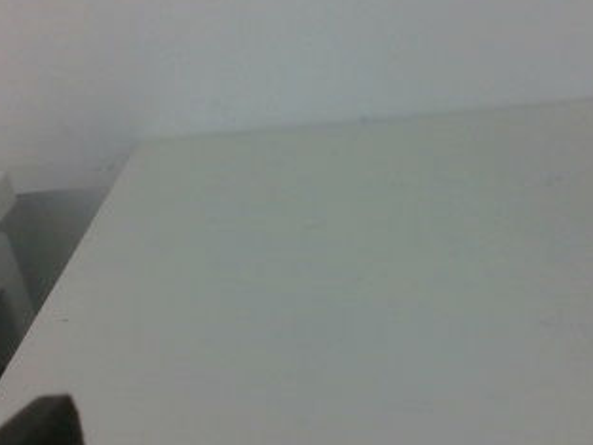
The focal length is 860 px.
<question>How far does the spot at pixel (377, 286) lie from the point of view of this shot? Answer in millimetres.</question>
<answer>448 millimetres</answer>
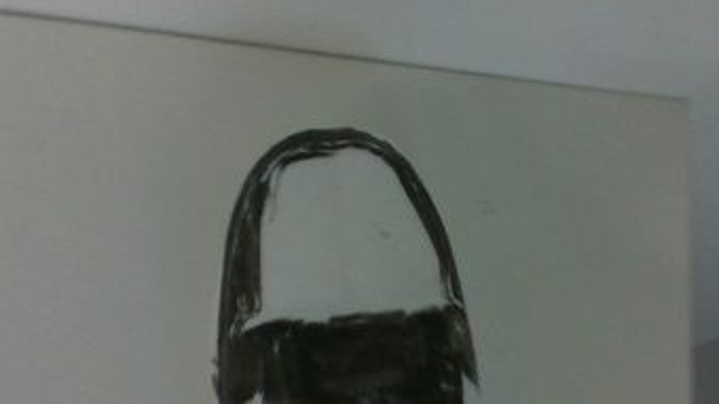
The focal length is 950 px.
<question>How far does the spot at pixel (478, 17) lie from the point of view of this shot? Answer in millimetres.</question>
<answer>240 millimetres</answer>
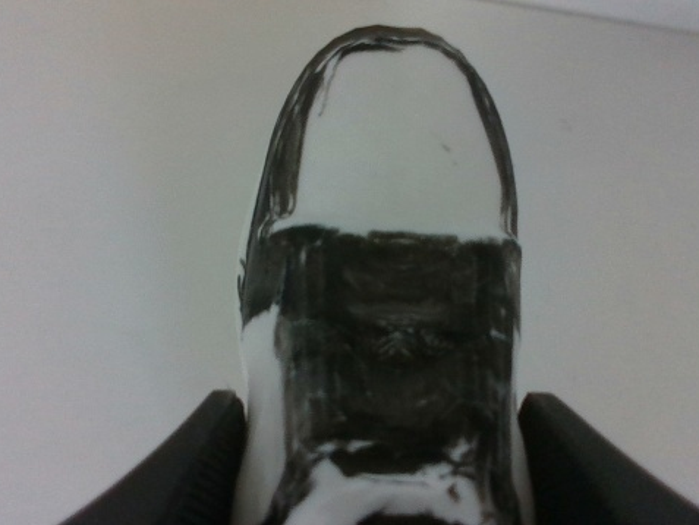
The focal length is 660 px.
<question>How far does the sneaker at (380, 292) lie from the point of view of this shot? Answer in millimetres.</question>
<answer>90 millimetres</answer>
